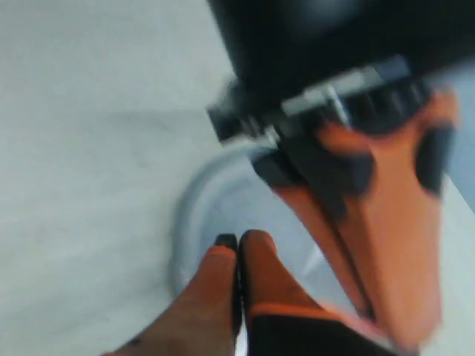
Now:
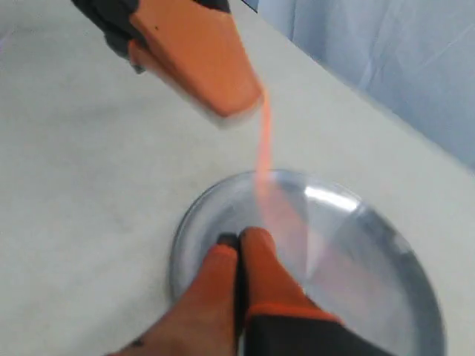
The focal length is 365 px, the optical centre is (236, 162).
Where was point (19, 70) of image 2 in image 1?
out of view
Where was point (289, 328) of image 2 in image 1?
on the gripper
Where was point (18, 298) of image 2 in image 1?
[17, 202]
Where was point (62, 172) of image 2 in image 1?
[93, 96]
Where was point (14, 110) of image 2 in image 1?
[62, 19]
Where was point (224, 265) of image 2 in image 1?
on the gripper
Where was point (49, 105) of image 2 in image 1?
[97, 27]
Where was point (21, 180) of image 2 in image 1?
[51, 89]
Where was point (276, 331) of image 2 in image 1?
on the gripper
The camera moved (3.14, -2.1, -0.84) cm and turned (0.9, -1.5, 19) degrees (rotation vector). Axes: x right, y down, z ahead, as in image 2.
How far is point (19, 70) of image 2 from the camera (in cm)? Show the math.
In image 1: out of view, so can't triangulate
Depth by eye: about 43.9 cm
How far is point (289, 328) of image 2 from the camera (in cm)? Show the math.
In image 1: it moves with the camera, so can't triangulate
Depth by eye: about 6.6 cm
